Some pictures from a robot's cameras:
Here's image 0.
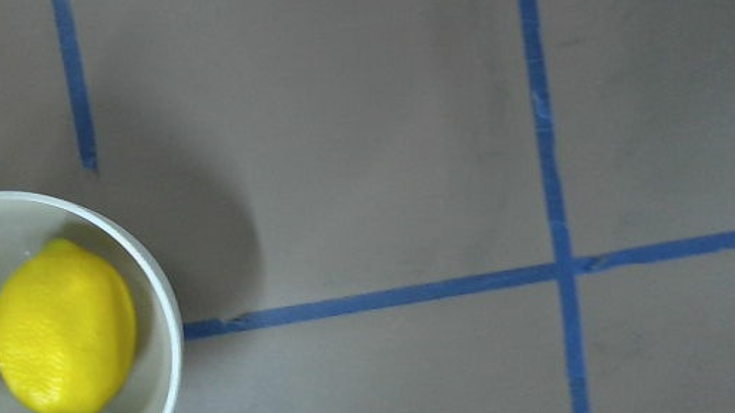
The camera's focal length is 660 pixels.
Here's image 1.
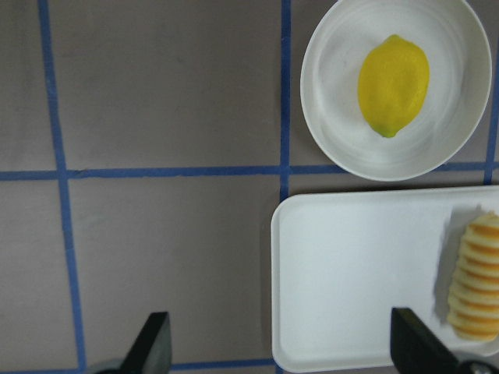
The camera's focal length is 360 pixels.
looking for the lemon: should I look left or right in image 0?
Left.
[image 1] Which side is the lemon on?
Right.
